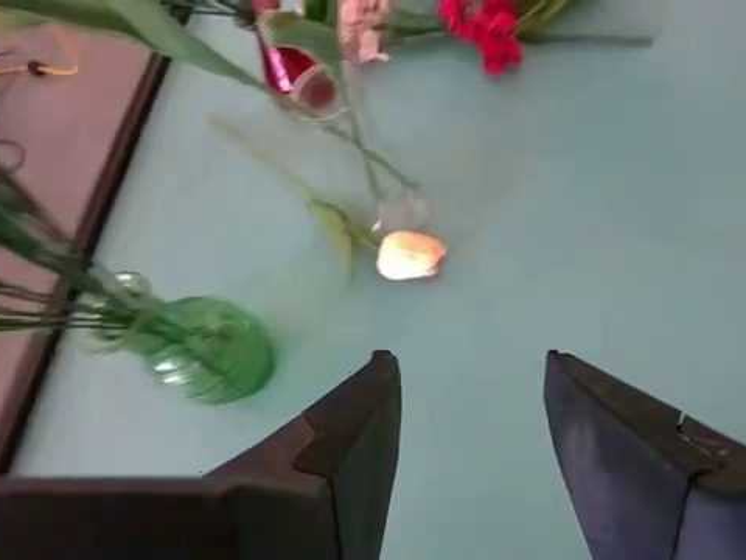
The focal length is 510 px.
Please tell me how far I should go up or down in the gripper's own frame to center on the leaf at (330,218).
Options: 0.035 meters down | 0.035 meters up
0.035 meters down

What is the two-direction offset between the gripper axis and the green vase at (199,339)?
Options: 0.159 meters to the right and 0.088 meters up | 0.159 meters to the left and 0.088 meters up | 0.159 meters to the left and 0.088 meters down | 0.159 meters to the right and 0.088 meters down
0.159 meters to the left and 0.088 meters down

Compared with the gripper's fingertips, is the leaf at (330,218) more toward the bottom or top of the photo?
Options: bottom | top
top

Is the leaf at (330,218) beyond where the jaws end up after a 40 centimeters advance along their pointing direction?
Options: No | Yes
No

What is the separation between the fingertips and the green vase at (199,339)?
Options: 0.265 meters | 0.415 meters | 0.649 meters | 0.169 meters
0.265 meters

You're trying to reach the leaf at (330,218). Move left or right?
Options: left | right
left

